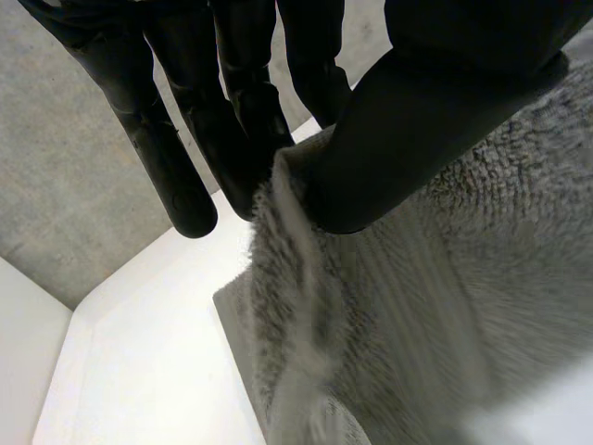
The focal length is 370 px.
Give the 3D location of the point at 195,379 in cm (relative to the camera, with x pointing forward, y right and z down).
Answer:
(32.0, -9.0, 13.6)

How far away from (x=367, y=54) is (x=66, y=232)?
0.665 metres

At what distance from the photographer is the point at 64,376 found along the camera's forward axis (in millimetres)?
467

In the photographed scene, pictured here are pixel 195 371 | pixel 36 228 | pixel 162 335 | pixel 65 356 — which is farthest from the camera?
pixel 36 228

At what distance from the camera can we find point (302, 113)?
2.387 ft

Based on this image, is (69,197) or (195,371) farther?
(69,197)

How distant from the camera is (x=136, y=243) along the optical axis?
67.4 cm

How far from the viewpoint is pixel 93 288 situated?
66.4 cm

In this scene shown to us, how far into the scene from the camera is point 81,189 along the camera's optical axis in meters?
0.615

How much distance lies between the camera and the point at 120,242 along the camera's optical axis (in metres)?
0.663

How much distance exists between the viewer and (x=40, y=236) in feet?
2.001

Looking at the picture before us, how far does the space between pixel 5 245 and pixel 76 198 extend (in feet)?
0.435

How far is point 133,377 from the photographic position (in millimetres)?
373

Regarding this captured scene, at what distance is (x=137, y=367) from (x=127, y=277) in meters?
0.263

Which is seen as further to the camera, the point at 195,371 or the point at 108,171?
the point at 108,171

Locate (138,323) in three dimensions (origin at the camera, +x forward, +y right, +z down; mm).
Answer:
(458, -201, 124)

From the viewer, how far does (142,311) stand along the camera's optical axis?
474 millimetres

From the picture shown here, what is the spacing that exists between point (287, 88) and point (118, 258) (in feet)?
1.482

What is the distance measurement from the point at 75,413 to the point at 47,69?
1.609 ft

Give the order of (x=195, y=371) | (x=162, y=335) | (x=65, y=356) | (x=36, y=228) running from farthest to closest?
(x=36, y=228)
(x=65, y=356)
(x=162, y=335)
(x=195, y=371)

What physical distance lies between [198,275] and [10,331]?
0.279 metres

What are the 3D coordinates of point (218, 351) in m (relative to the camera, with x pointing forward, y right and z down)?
(0.330, -0.072, 0.115)

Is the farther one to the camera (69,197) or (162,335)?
(69,197)
